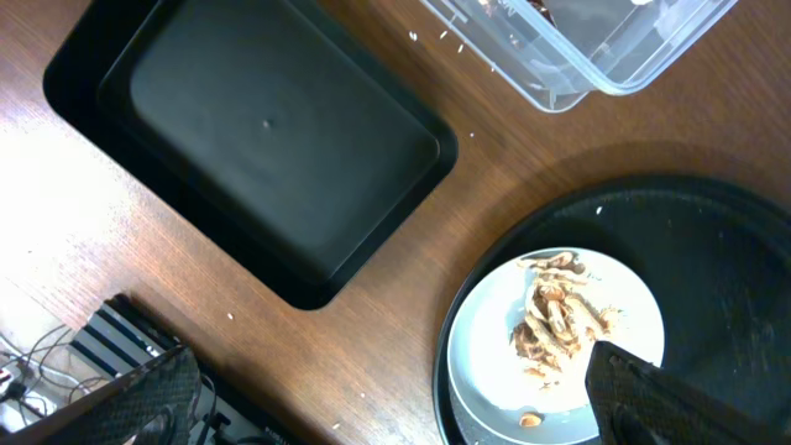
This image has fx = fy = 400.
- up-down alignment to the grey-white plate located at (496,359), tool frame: 0.198 m down
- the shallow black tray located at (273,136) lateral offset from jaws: 0.104 m left
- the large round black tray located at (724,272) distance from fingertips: 0.384 m
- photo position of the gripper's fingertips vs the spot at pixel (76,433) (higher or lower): higher
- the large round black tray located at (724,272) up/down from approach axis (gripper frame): 0.120 m down
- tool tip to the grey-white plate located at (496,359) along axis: 0.202 m
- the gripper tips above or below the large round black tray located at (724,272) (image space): below
